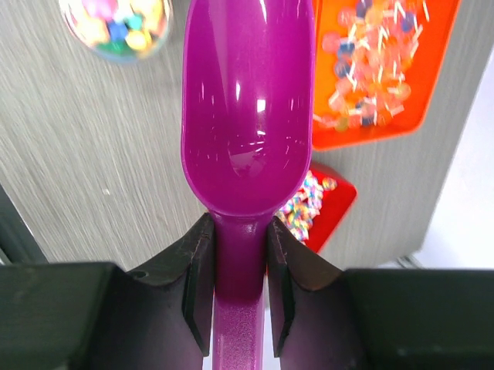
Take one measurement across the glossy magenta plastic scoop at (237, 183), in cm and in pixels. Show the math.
Physical size ≈ 4.8 cm
Edge pixels: (189, 182), (298, 185)
Apparent size = √((298 - 189)² + (185 - 182)²) = 109 px
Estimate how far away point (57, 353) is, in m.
0.03
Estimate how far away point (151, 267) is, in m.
0.08
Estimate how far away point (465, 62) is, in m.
0.47
